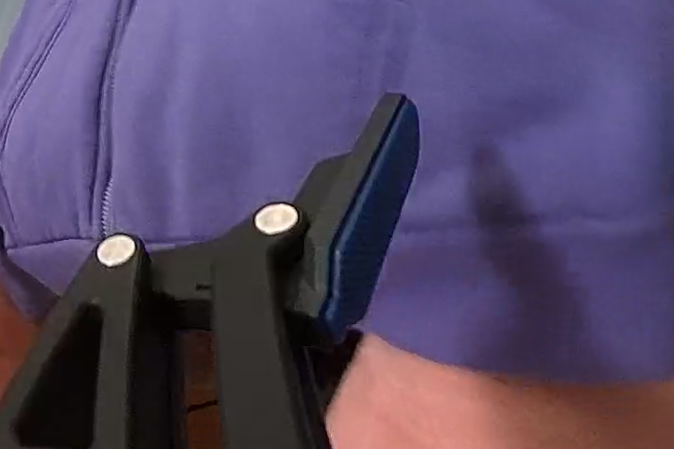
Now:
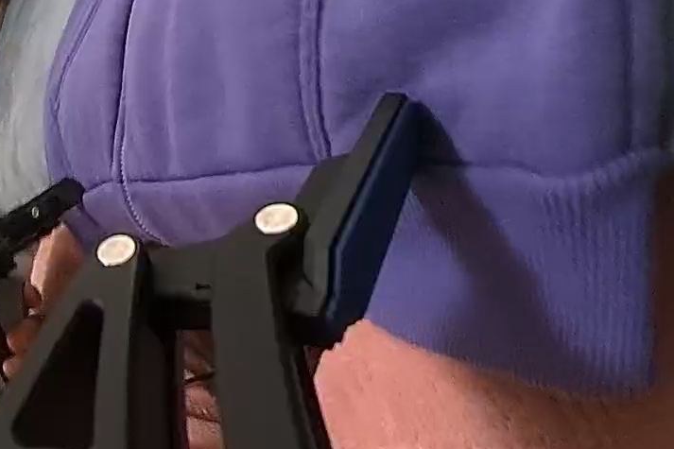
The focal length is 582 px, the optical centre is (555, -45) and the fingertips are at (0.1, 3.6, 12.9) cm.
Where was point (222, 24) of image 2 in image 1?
[253, 104]
